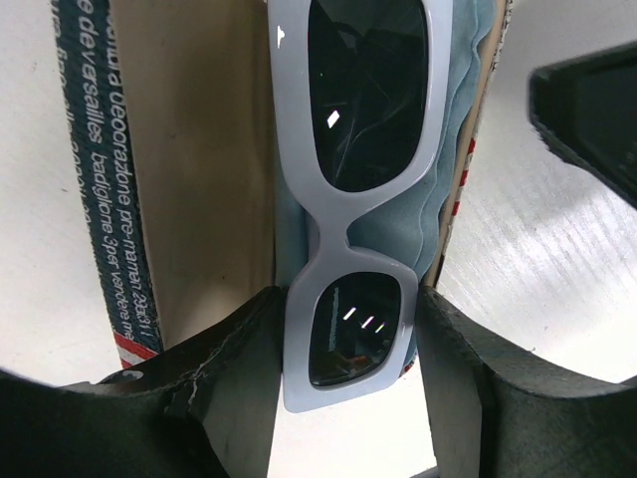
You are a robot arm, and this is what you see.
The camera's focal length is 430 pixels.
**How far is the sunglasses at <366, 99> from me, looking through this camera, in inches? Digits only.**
4.2

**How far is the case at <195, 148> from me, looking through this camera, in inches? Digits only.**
4.3

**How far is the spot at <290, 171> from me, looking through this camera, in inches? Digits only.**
4.3

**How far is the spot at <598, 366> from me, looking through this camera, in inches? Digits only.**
8.1

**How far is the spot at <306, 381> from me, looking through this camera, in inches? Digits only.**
5.5

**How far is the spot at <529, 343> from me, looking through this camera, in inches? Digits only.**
7.7

